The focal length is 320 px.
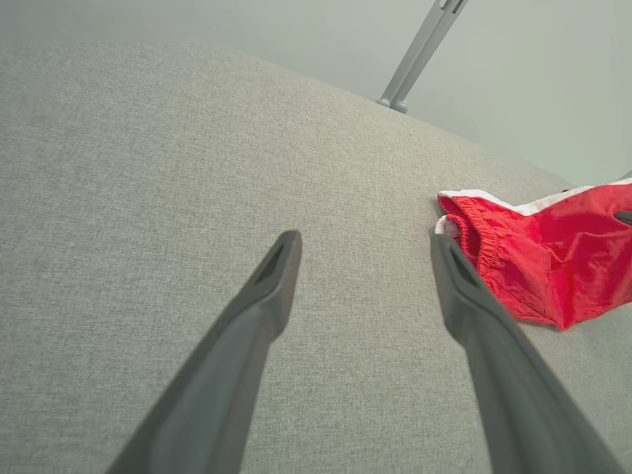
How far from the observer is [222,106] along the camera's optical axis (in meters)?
0.309

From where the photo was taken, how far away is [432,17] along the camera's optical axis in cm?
59.2

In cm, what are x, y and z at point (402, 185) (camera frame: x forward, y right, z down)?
(33.5, 9.3, -5.5)

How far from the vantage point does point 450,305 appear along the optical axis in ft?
0.269

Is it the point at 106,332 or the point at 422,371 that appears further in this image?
the point at 422,371

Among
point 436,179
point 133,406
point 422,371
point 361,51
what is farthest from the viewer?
point 361,51

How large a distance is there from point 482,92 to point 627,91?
15.31 inches

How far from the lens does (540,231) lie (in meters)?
0.321

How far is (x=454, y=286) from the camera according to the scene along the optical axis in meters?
0.081

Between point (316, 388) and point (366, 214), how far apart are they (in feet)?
0.500

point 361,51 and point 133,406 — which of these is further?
point 361,51

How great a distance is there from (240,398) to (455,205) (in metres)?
0.299

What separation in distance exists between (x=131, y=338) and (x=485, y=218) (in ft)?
1.019

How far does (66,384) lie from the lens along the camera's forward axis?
168 millimetres

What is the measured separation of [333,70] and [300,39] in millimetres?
91

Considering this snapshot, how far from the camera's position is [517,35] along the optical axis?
24.26 inches

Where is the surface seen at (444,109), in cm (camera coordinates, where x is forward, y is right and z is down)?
(76.5, 32.2, -32.3)

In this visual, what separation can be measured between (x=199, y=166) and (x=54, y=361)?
153 mm

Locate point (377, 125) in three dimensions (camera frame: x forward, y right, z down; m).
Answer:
(0.398, 0.079, -0.143)

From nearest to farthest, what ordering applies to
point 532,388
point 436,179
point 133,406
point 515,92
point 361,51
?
point 532,388 → point 133,406 → point 436,179 → point 361,51 → point 515,92

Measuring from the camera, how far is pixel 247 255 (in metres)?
0.233

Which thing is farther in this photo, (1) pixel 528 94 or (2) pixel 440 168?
(1) pixel 528 94

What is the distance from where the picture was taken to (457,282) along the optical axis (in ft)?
0.265
